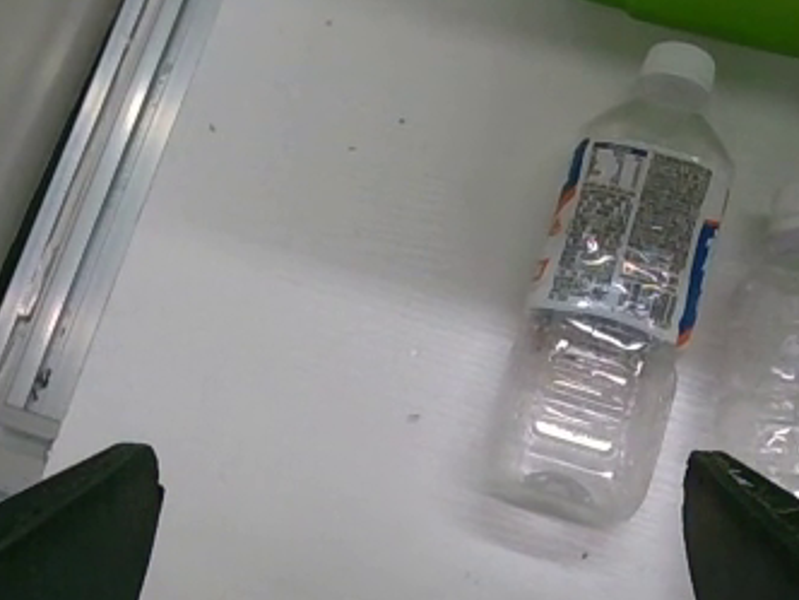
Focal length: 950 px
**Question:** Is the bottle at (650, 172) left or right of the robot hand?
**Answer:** right

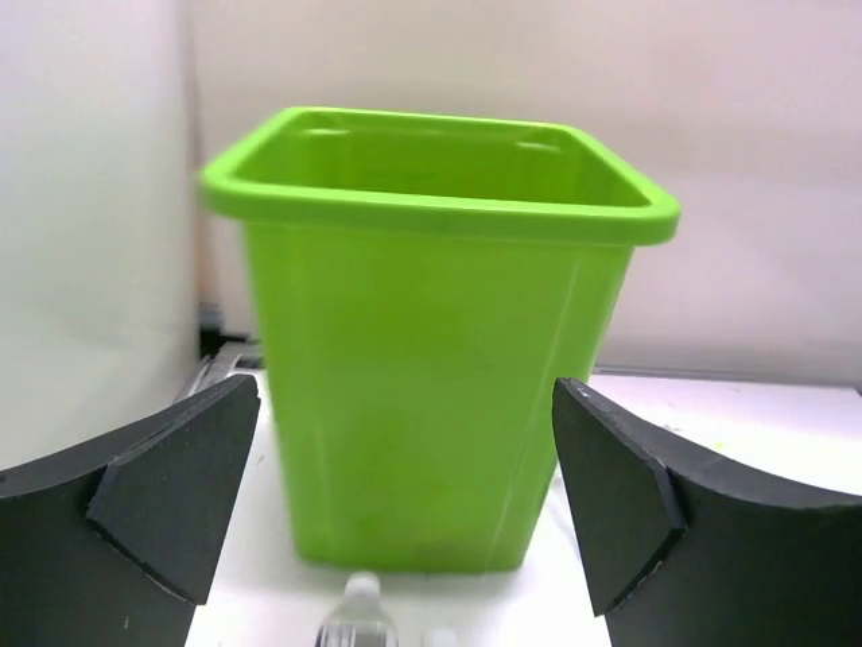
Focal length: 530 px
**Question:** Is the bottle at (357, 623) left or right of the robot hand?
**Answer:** left

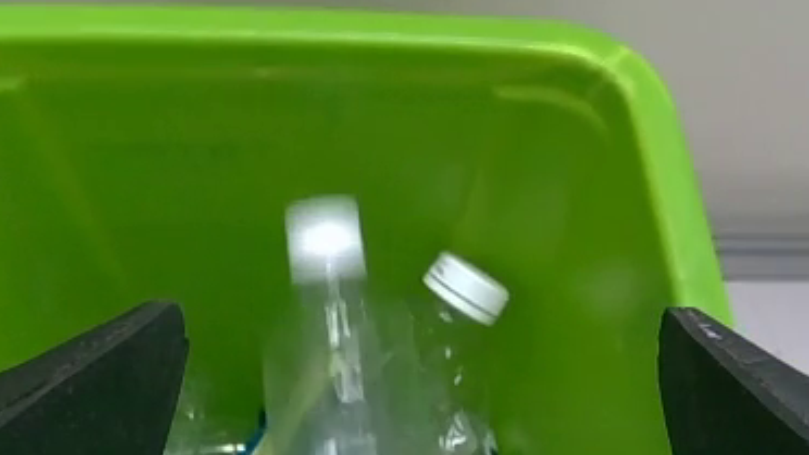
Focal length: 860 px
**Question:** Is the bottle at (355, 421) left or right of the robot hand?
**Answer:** left

